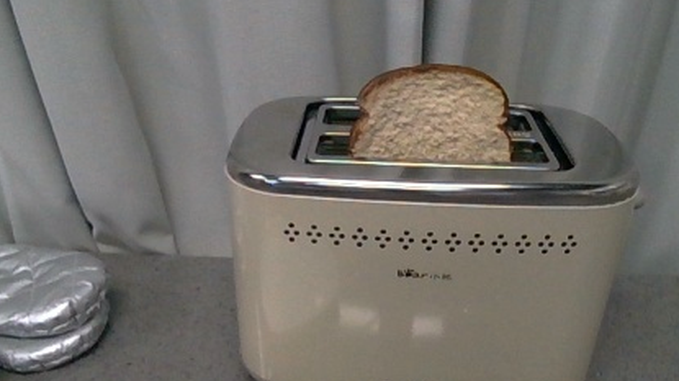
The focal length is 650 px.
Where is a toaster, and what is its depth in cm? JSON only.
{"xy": [432, 257], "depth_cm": 38.6}
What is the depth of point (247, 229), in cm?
40.0
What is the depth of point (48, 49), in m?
0.52
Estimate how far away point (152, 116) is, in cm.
61.0
